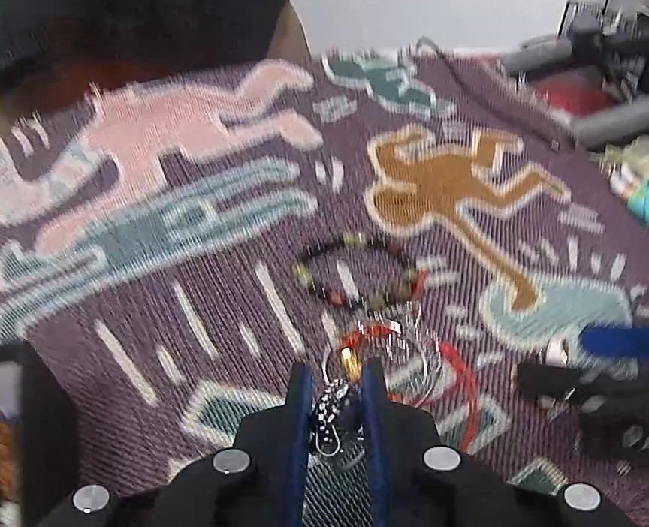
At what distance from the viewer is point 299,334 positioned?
0.24 m

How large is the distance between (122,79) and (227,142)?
295 millimetres

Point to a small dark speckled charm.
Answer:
[331, 406]

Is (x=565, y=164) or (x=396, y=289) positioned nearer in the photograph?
(x=396, y=289)

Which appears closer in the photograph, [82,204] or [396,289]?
[396,289]

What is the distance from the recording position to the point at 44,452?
14.3cm

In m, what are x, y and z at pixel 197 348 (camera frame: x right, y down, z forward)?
(-0.066, 0.044, 0.230)

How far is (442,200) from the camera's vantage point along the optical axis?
326 millimetres

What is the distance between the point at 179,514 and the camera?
2.57 inches

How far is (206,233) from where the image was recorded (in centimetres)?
28.7

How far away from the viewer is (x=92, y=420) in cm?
19.5

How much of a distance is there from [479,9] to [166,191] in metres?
0.95

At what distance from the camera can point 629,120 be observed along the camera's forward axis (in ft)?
1.18

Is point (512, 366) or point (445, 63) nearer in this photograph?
point (512, 366)

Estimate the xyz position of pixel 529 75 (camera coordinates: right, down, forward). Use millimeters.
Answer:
(248, -228, 487)

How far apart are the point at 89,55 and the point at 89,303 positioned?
1.343 feet

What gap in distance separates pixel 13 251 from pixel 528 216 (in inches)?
14.65

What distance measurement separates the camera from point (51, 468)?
14.4 centimetres
